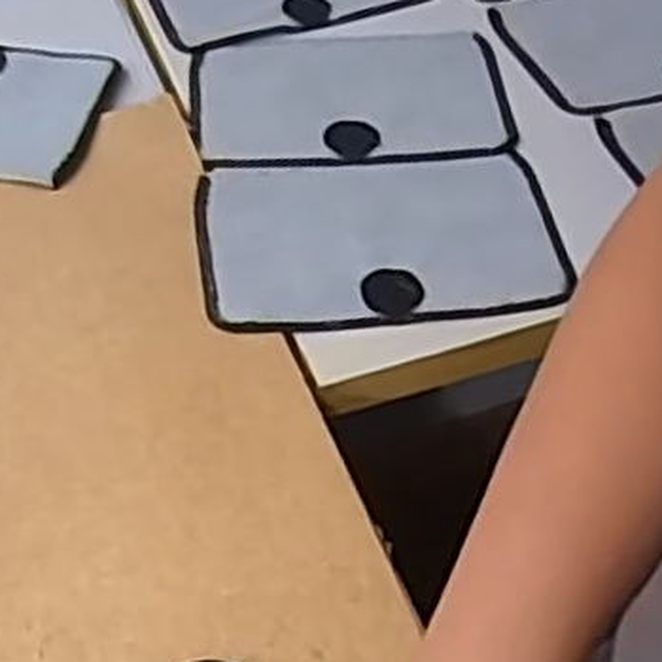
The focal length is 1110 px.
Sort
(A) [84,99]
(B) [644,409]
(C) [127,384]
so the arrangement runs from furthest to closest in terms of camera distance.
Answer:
(A) [84,99], (C) [127,384], (B) [644,409]

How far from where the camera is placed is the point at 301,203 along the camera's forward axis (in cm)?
72.1

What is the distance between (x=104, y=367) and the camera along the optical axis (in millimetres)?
638

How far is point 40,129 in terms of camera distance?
0.75 m

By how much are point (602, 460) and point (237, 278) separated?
13.36 inches

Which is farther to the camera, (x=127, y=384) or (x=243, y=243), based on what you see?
(x=243, y=243)

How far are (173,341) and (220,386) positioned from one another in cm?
4.2

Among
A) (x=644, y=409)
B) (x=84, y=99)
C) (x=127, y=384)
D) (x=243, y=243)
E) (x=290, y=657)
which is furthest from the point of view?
(x=84, y=99)

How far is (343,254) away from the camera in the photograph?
690mm

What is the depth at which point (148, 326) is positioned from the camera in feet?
2.14

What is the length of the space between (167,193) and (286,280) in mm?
108

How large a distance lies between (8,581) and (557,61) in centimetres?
51.8

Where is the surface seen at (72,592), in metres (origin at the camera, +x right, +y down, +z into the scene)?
(-0.129, 0.131, 0.554)

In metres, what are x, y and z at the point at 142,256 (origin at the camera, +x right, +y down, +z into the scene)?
(-0.119, -0.047, 0.691)

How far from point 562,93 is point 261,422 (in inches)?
13.22

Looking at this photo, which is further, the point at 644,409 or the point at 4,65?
the point at 4,65

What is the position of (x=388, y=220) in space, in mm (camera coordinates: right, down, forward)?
(36, -71, 708)

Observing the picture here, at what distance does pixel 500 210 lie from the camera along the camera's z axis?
0.71 meters

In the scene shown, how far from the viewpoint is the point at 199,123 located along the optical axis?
29.89 inches

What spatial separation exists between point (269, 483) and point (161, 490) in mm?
57

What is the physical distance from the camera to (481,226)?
704 millimetres

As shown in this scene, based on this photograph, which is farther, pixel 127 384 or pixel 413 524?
pixel 413 524

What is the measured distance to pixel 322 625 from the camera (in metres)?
0.55
